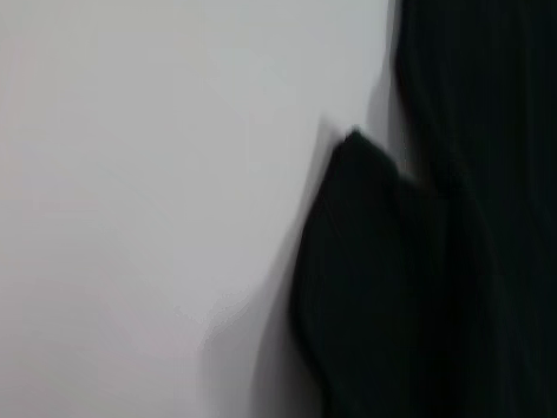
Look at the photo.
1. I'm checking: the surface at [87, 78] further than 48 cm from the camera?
no
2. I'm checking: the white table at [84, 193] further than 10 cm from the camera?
yes
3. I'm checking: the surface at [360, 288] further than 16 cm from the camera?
yes
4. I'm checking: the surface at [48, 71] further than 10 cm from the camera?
yes
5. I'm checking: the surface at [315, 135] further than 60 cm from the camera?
no
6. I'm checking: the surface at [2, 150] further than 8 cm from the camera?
yes
